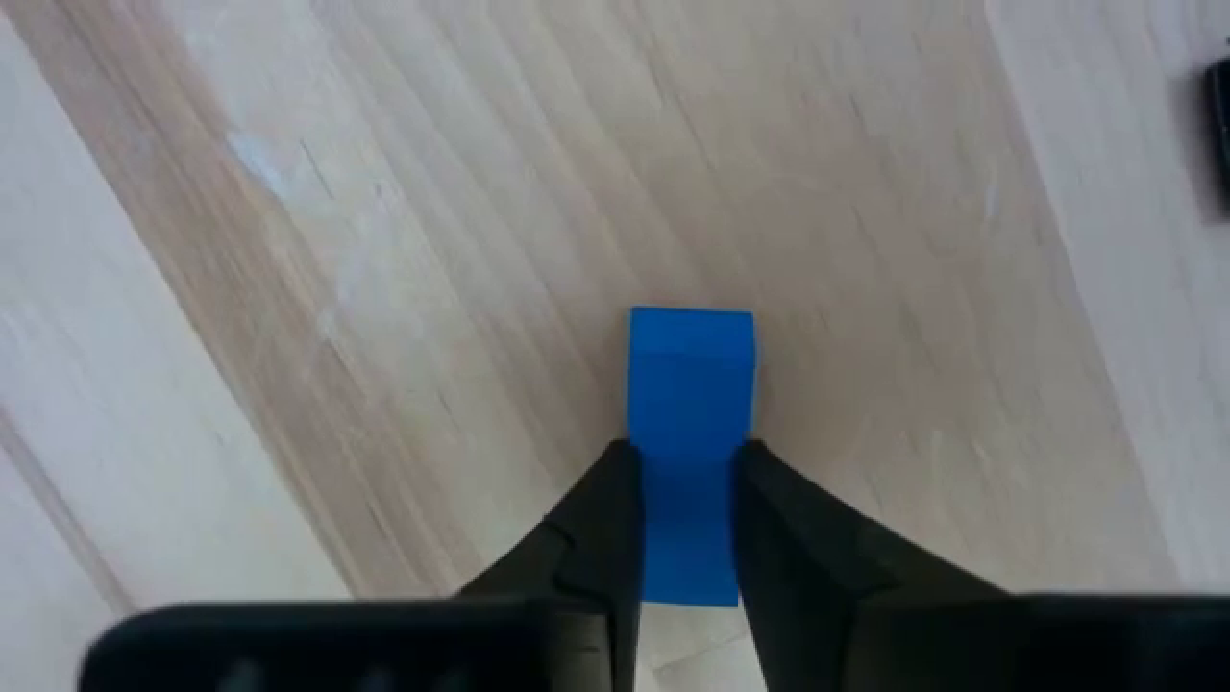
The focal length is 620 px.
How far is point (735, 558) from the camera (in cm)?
9.5
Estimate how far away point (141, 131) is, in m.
0.092
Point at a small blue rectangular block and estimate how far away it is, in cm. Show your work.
Pixel: (694, 345)
Edges: (680, 602), (694, 310)
Size in pixels = √((694 − 680)² + (602 − 310)²) = 292 px
True size ≈ 4.4 cm
Depth = focal length × true size ÷ size in pixels = 620 × 4.4 ÷ 292 = 9.3 cm
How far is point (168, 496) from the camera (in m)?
0.106
